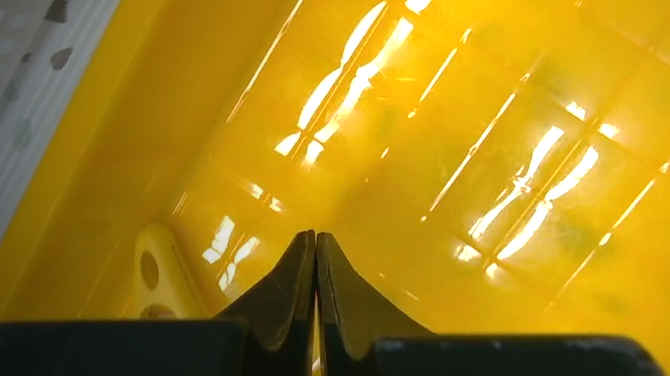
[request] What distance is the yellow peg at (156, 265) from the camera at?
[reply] ~17.0 centimeters
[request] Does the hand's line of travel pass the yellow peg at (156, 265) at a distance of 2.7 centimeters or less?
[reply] No
